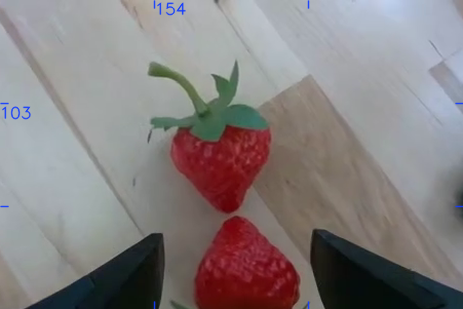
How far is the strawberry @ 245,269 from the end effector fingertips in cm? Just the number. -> 1.7
